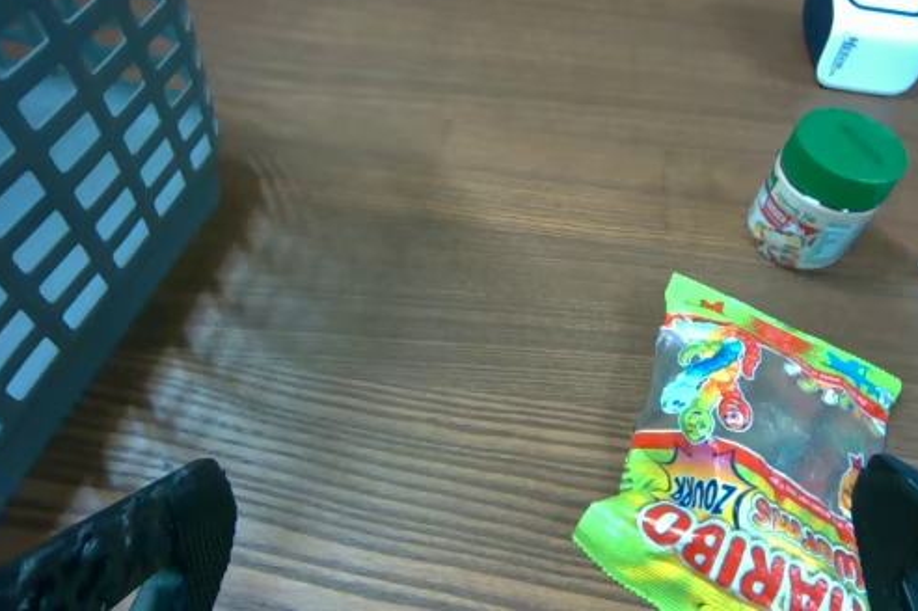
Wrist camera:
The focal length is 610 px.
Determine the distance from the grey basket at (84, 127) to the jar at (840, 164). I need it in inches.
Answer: roughly 15in
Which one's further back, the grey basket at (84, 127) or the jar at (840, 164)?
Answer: the jar
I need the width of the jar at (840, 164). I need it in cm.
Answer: roughly 6cm
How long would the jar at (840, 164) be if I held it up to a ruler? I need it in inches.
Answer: roughly 4in
